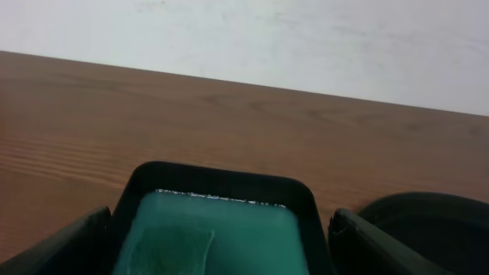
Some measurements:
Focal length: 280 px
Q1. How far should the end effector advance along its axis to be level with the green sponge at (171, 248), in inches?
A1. 4.0 in

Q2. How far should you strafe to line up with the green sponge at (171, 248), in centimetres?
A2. left 4.5 cm

